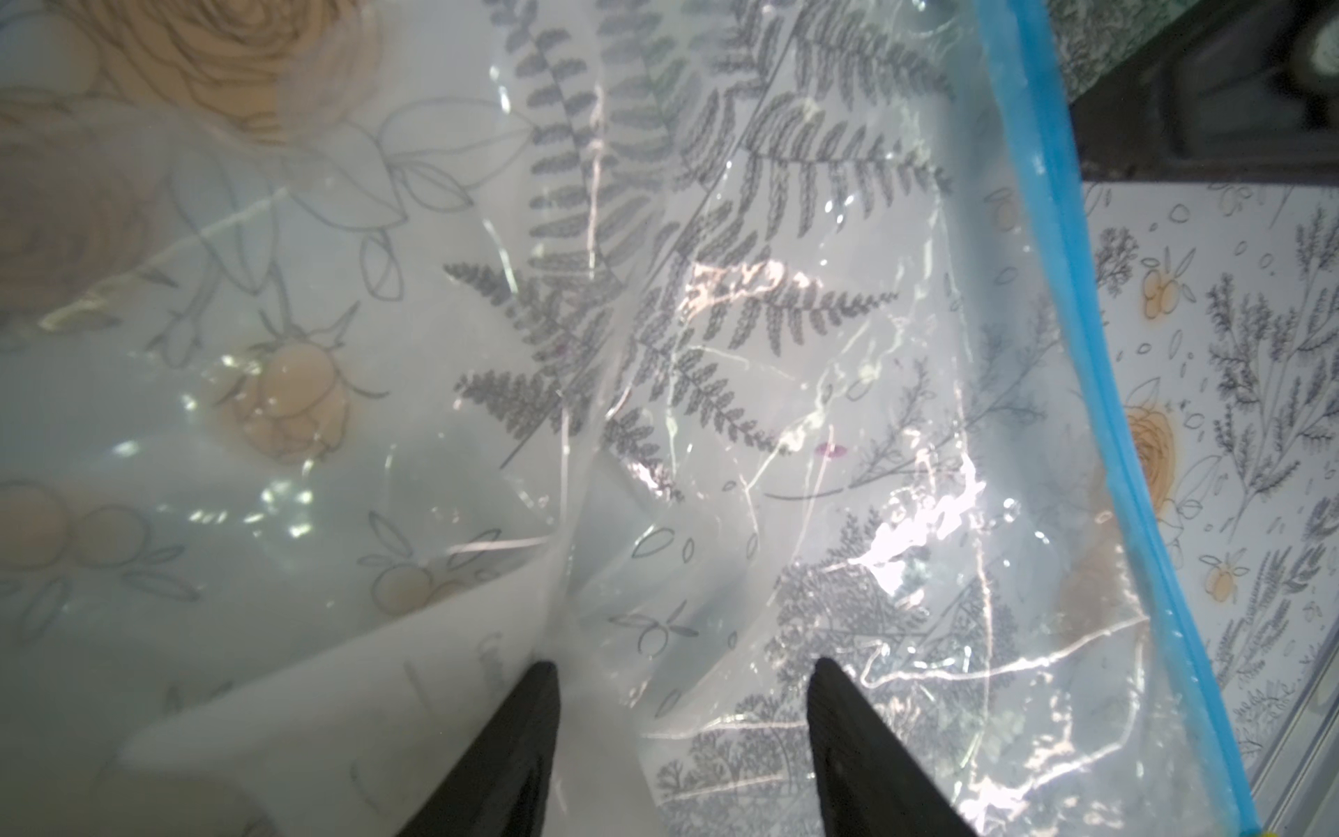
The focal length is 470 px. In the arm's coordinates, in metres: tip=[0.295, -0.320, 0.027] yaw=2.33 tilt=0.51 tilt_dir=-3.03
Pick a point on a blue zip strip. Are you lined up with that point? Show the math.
Blue zip strip: at (1034, 123)
Spot straight below the gripper: (664, 656)
Offset right in the image ≈ 0.096 m
Offset up in the image ≈ 0.117 m
Image right, in the arm's axes = (cos(yaw), sin(yaw)) = (cos(2.33), sin(2.33)) = (-0.688, 0.725)
Image up, in the arm's axes = (-sin(yaw), cos(yaw)) = (-0.725, -0.688)
Move = offset right × image right + offset up × image up = 0.096 × (-0.688, 0.725) + 0.117 × (-0.725, -0.688) = (-0.151, -0.011) m
Goal = tip + move = (0.295, -0.320) + (-0.151, -0.011) = (0.144, -0.331) m
Length of the move = √((-0.151)² + (-0.011)²) = 0.151 m
Lined up (within 0.02 m)? 0.151 ≥ 0.02, so no
